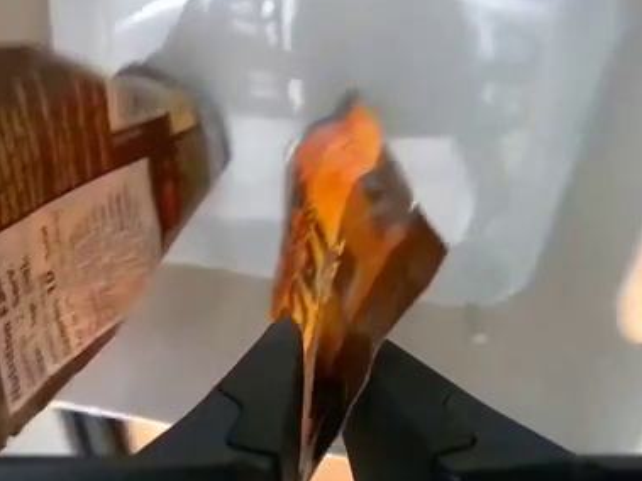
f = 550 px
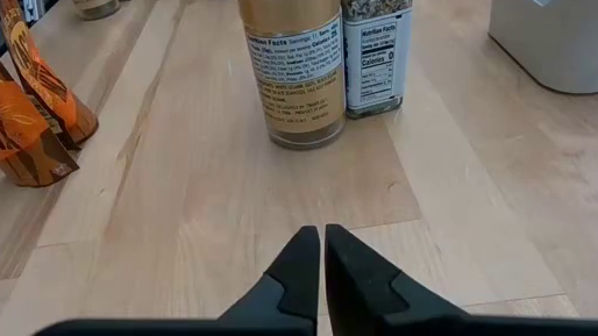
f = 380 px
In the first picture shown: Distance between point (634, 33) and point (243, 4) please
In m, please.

0.116

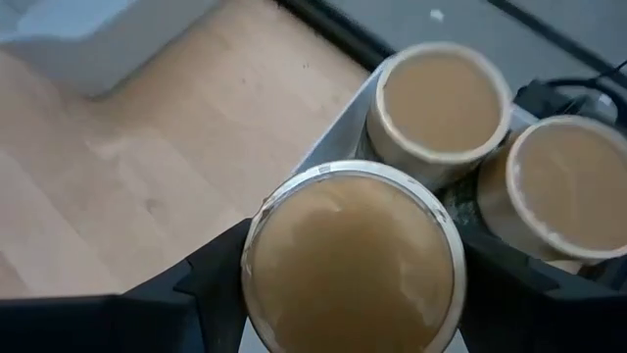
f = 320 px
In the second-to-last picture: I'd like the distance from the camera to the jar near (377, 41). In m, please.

0.238

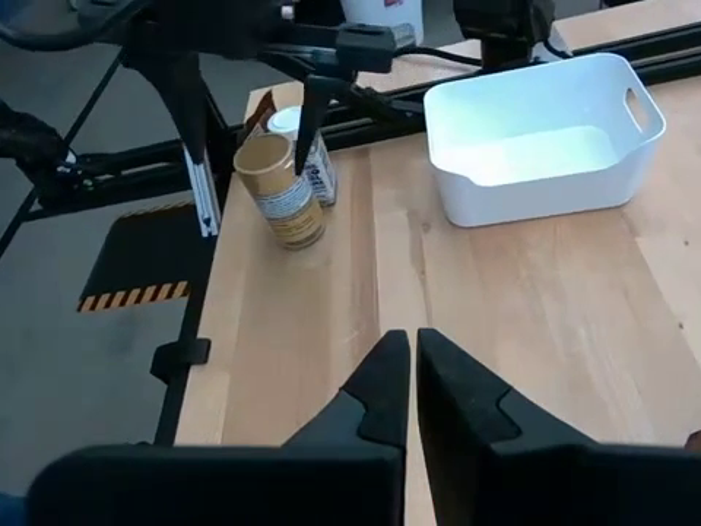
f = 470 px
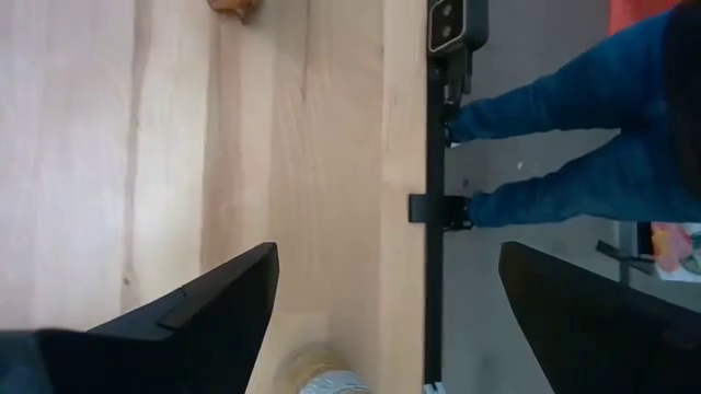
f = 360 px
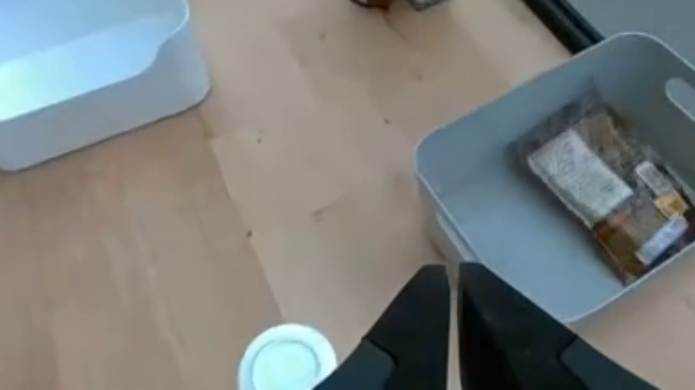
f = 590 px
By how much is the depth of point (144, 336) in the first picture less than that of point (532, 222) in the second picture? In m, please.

0.030

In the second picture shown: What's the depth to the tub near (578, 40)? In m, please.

0.243

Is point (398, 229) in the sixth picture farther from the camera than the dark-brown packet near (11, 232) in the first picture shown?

Yes

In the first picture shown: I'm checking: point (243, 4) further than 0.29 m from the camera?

No

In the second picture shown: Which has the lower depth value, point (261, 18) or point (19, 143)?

point (261, 18)

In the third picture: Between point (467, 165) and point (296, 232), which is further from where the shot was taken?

point (467, 165)

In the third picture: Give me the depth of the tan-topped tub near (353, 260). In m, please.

0.080

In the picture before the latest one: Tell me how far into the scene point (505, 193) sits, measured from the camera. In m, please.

1.044

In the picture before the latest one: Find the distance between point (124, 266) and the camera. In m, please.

0.230

